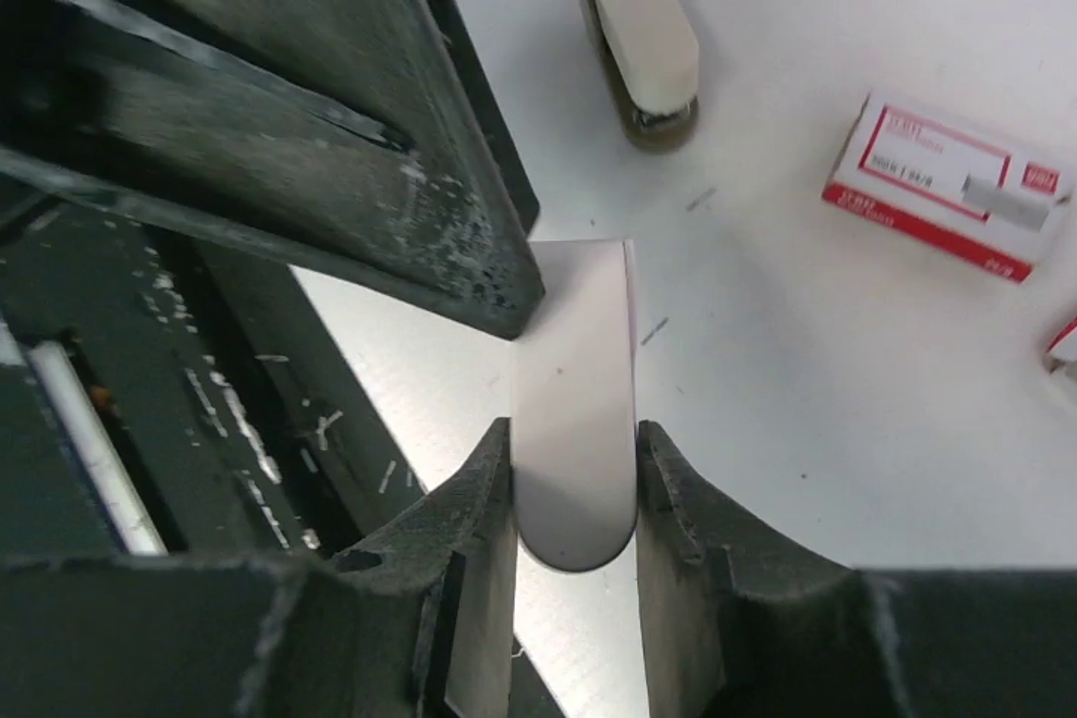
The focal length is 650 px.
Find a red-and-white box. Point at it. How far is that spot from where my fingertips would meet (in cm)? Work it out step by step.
Where the fingertips would meet: pixel (580, 433), depth: about 14.9 cm
Red-and-white box: pixel (950, 183), depth: about 19.8 cm
Ahead = object depth - fingertip depth = 19.8 - 14.9 = 4.9 cm
Right of the fingertips: about 11.4 cm
Down from the fingertips: about -7.2 cm
Straight-line distance = sqrt(ahead^2 + right^2 + down^2) = sqrt(4.9^2 + 11.4^2 + (-7.2)^2) = 14.3 cm
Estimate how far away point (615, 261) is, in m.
0.125
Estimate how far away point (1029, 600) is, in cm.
3.3
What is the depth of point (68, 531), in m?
0.224
